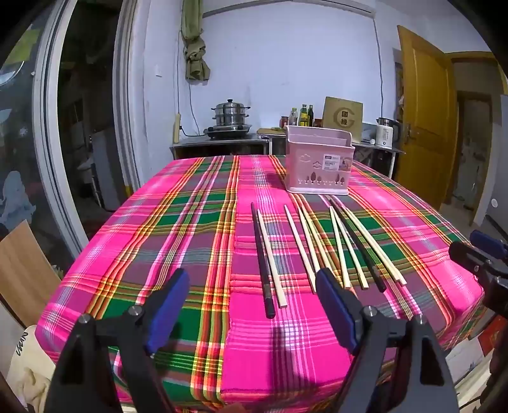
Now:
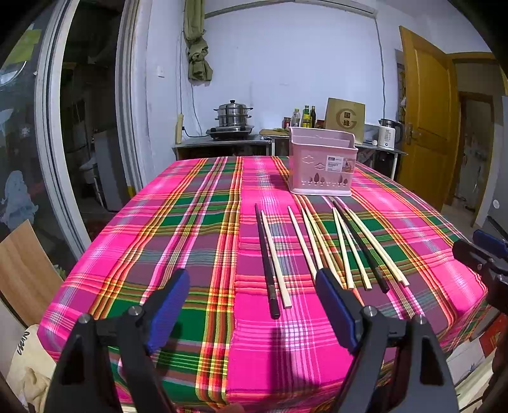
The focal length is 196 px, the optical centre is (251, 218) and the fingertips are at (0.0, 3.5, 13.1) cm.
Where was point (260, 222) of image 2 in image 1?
[256, 221]
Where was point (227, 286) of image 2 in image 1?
[222, 285]
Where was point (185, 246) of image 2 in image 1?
[181, 245]
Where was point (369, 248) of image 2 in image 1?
[366, 247]
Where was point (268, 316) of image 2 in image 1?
[263, 315]
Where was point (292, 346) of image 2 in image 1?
[287, 346]
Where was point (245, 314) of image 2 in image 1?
[241, 314]
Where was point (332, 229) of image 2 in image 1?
[329, 228]
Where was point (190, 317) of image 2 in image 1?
[187, 317]
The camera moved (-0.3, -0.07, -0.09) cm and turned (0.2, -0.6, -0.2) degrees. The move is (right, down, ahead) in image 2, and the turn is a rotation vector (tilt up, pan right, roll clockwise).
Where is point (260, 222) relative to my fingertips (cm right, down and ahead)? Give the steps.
Same point in image 1: (256, 221)
Lens distortion: small
Without the rotation = (256, 221) rotated by (-0.2, 0.6, 0.2) degrees = (258, 222)
Parallax in x = 258 − 260 = -2 px, too small to triangulate
Depth by eye ≈ 30.8 cm
Right of the camera = (x − centre x) × depth ÷ focal length = (260 − 251) × 30.8 ÷ 196 = 1.4 cm
Down from the camera = (y − centre y) × depth ÷ focal length = (222 − 218) × 30.8 ÷ 196 = 0.6 cm
Offset = (right, down, depth) − fingertips = (1.4, 0.6, 30.8) − (0.0, 3.5, 13.1) = (1.4, -2.9, 17.7) cm
Between the fingers? no
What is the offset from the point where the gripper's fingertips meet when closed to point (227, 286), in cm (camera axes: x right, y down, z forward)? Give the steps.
Same point in image 1: (222, 285)
Lens distortion: small
Without the rotation = (222, 285) rotated by (-0.2, 0.6, 0.2) degrees = (224, 286)
Parallax in x = 224 − 227 = -3 px, too small to triangulate
Depth by eye ≈ 19.9 cm
Right of the camera ≈ -2.6 cm
Down from the camera ≈ 7.3 cm
Offset = (right, down, depth) − fingertips = (-2.6, 7.3, 19.9) − (0.0, 3.5, 13.1) = (-2.6, 3.8, 6.8) cm
Between the fingers? no
